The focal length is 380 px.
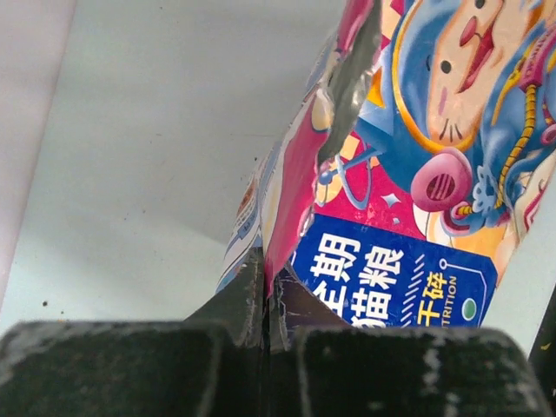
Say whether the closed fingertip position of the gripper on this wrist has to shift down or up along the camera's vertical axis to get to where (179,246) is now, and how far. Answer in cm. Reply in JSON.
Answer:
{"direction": "down", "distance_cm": 2.9}

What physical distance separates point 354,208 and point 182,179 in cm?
35.9

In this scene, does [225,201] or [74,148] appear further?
[74,148]

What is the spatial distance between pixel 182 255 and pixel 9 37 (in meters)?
0.40

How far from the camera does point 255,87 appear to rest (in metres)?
0.45

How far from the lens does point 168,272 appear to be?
48.5 centimetres

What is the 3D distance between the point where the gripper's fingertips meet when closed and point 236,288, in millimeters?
50

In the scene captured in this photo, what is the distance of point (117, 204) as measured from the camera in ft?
1.73

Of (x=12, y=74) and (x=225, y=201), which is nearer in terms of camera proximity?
(x=225, y=201)

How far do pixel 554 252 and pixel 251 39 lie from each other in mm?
387

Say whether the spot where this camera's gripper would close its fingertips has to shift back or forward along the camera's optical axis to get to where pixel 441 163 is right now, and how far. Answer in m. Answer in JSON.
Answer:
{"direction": "forward", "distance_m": 0.023}

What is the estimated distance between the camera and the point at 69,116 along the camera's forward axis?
57.5 centimetres

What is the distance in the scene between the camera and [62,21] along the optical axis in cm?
57.5

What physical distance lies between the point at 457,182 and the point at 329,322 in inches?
5.02

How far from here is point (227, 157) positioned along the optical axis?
458mm

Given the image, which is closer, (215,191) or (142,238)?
(215,191)

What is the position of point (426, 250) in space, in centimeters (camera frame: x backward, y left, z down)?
(-18.2, -7.2, 2.0)

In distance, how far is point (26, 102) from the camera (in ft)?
1.85

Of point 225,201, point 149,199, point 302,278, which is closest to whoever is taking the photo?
point 302,278

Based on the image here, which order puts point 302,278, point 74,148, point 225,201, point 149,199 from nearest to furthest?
point 302,278
point 225,201
point 149,199
point 74,148

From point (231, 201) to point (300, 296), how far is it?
36.4 centimetres

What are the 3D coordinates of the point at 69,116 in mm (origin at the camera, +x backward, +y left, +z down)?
(-573, 324, -143)

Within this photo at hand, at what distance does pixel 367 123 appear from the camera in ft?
0.49

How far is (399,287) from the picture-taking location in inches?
6.99

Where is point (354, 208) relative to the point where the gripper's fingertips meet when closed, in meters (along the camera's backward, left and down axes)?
(-0.014, -0.037, -0.019)

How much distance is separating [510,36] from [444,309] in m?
0.13

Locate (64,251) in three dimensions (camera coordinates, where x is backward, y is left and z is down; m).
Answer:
(-0.563, 0.326, 0.066)
